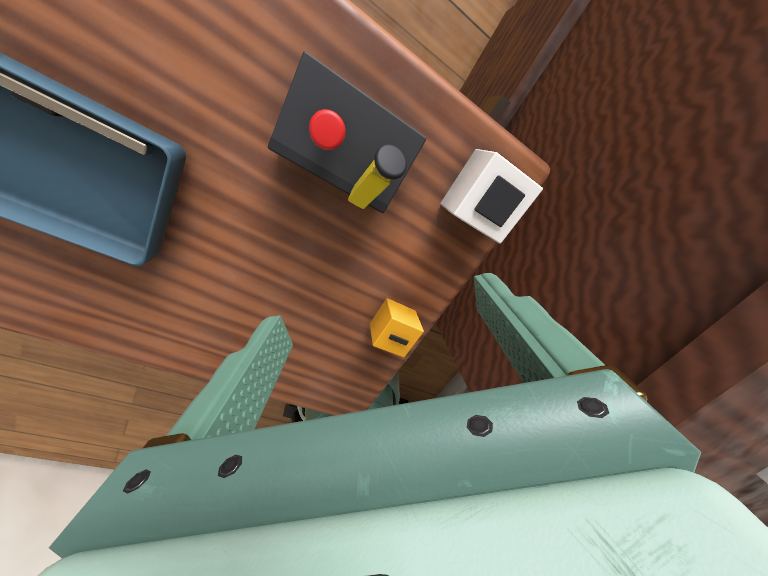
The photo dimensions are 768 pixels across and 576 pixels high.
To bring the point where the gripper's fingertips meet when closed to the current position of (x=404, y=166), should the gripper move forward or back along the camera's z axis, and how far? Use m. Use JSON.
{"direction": "forward", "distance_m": 0.065}

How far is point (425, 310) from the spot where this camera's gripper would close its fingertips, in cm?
27.6

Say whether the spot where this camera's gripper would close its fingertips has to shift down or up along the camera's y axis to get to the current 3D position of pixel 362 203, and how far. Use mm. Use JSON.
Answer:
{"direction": "up", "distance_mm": 92}

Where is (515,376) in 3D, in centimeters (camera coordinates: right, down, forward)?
(16.6, 11.2, 36.6)

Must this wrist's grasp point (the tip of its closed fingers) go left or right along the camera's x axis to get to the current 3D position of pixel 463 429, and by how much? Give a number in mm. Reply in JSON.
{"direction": "right", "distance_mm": 18}

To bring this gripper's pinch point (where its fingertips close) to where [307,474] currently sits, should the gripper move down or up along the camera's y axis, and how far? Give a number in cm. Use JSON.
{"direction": "down", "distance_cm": 2.2}

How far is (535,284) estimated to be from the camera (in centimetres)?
39.6

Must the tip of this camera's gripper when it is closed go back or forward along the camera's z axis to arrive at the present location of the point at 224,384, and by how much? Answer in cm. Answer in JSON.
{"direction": "back", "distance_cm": 4.7}

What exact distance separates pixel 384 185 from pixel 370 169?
0.02m

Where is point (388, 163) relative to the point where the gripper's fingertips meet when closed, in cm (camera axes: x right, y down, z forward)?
(0.6, -10.4, 6.0)

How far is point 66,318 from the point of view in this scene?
1.164ft

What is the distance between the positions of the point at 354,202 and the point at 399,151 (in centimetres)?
7.3

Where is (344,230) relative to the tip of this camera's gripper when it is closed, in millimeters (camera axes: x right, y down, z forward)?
(-45, -82, 195)

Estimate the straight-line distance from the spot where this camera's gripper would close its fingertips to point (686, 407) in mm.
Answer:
240

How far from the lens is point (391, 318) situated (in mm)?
359

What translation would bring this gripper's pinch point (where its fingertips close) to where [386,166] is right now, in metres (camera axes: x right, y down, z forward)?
(0.005, -0.101, 0.059)

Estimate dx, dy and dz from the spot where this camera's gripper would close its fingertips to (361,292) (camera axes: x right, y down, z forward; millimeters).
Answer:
(-28, -7, 240)

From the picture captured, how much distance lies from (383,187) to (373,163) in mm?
20

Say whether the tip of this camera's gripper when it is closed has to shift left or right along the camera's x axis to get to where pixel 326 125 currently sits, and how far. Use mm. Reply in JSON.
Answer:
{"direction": "left", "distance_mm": 42}

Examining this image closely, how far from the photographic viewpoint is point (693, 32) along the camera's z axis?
1.123 feet
